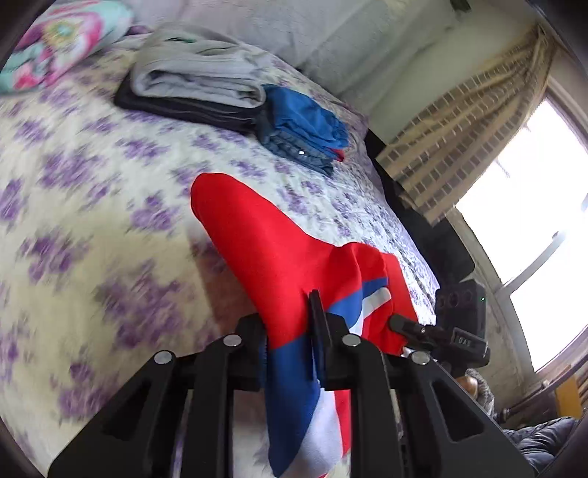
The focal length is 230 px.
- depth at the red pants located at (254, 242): 12.1 cm
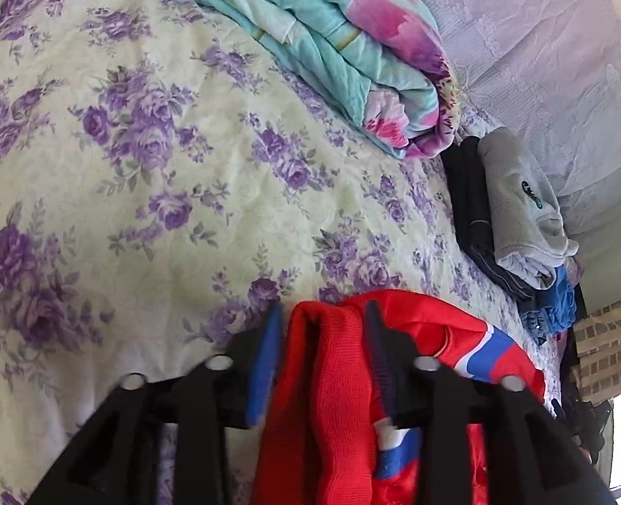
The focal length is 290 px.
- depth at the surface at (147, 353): 8.9 cm
